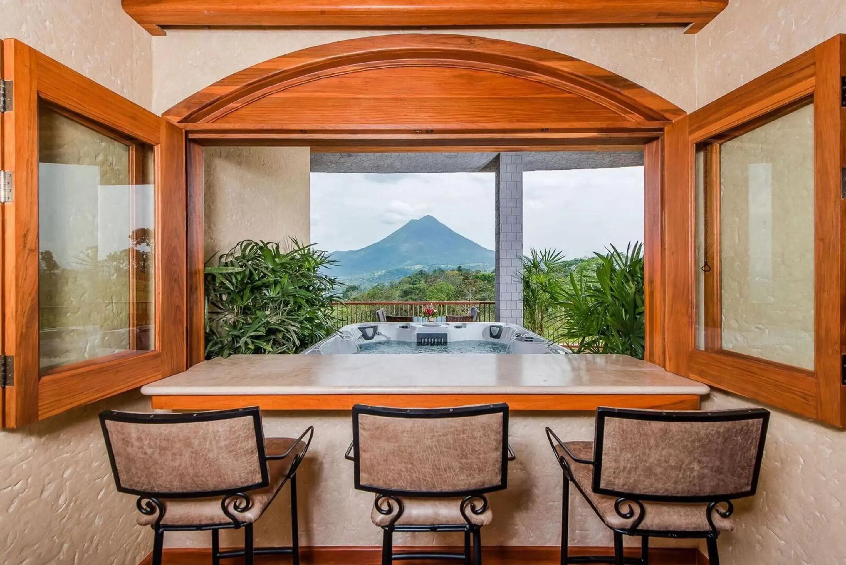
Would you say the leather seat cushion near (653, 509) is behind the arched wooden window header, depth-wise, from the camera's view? No.
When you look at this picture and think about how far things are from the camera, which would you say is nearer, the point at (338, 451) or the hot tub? The point at (338, 451).
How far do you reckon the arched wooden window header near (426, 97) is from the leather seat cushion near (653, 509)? 1.46 m.
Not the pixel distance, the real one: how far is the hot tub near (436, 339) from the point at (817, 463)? 3.14 m.
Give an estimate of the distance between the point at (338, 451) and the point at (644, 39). 1.82 m.
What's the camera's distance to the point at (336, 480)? 1.70 m.
